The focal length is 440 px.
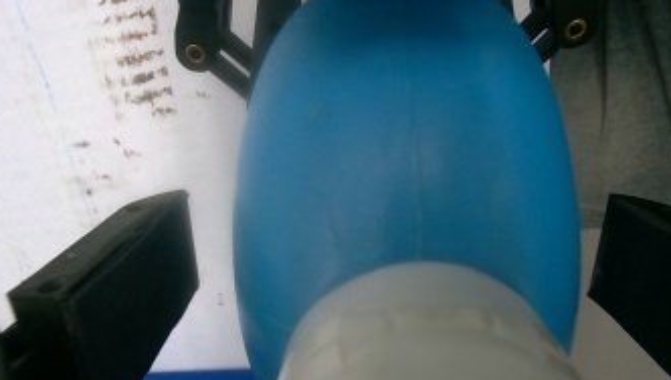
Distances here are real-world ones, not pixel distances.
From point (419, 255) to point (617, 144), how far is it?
35.9 cm

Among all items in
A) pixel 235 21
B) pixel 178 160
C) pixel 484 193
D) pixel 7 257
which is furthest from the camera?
pixel 7 257

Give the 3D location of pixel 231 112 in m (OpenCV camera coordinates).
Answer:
(-0.063, -0.047, 0.270)

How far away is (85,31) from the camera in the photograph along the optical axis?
25.9cm

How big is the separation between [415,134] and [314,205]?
25 millimetres

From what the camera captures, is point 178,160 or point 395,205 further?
point 178,160

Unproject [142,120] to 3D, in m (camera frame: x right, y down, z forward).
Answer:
(-0.119, -0.043, 0.275)

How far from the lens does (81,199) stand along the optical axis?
0.294 meters

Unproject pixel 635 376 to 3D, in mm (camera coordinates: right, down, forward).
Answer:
(765, 477, 1079)

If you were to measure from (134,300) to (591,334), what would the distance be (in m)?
1.227

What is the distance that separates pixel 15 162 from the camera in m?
0.289

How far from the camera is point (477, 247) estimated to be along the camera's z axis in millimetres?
86

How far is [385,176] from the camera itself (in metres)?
0.088

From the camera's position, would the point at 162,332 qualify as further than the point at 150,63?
No

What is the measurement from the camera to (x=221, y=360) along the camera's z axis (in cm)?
33.0

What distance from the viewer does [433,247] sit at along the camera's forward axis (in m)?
0.086

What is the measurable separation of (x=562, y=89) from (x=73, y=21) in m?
0.376

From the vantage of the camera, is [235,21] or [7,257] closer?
[235,21]

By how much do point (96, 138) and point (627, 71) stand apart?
1.345ft

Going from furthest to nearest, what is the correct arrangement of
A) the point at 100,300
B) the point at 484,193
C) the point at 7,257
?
the point at 7,257 → the point at 484,193 → the point at 100,300

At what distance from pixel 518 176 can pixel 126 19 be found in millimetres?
250

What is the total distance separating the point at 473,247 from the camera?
86 mm

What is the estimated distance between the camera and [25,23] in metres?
0.260
